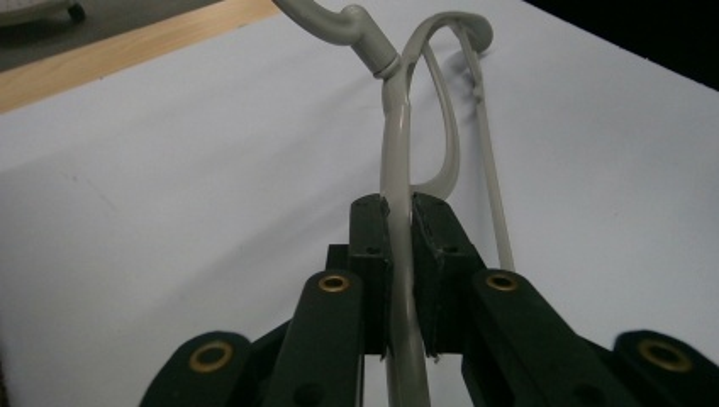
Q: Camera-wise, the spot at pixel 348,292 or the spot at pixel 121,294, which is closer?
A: Pretty sure it's the spot at pixel 348,292.
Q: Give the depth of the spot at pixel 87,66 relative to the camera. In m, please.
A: It's about 0.338 m away.
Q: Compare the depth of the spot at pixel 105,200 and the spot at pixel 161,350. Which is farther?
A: The spot at pixel 105,200 is deeper.
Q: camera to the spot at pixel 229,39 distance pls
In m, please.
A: 0.336 m or so.
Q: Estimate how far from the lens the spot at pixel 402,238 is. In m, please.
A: 0.094 m.
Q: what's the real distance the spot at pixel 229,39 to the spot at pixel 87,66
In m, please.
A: I get 0.135 m.
